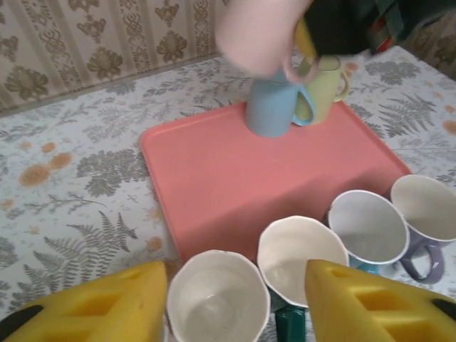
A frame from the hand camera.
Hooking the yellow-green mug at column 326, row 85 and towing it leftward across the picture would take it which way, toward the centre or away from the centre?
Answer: Toward the centre.
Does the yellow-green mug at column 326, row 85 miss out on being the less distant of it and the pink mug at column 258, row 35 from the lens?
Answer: Yes.
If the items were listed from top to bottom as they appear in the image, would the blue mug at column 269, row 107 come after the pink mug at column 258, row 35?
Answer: Yes.
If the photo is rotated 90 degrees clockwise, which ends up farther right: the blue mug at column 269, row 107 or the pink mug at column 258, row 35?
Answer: The pink mug.
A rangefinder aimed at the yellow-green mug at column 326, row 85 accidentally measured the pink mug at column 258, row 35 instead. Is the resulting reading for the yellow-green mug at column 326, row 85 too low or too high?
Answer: Too low.
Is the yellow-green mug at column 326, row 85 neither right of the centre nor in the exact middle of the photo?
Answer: No.
